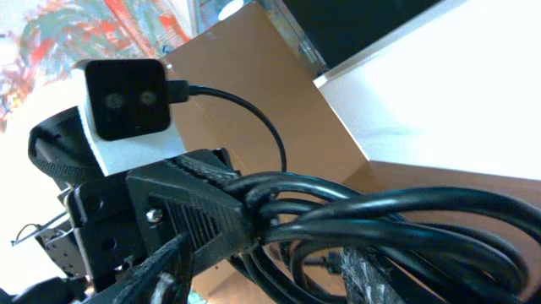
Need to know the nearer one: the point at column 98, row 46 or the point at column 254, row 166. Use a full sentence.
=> Weighing the point at column 98, row 46 against the point at column 254, row 166 for camera distance, the nearer is the point at column 254, row 166.
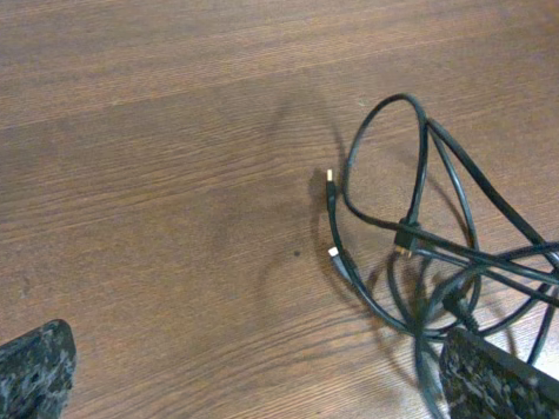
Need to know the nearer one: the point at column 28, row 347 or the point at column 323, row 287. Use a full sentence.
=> Weighing the point at column 28, row 347 against the point at column 323, row 287 for camera distance, the nearer is the point at column 28, row 347.
